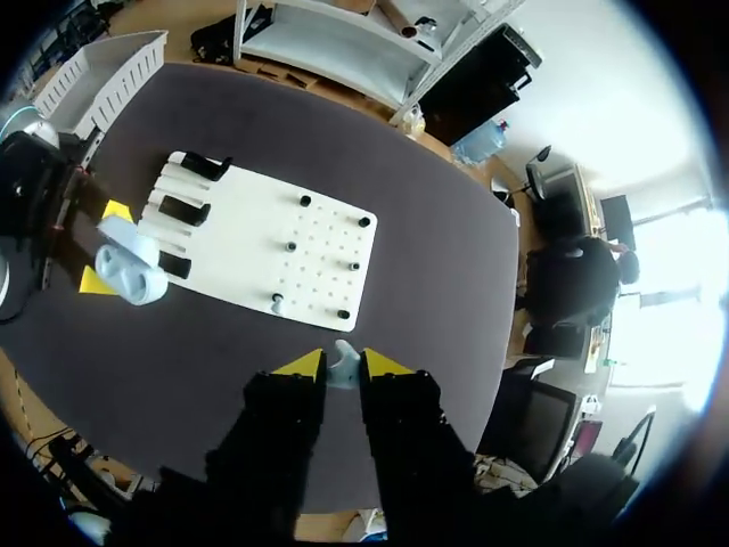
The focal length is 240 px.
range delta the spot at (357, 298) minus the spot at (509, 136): -45.1 in.
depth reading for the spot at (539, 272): 44.7 in.
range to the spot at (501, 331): 16.4 in.
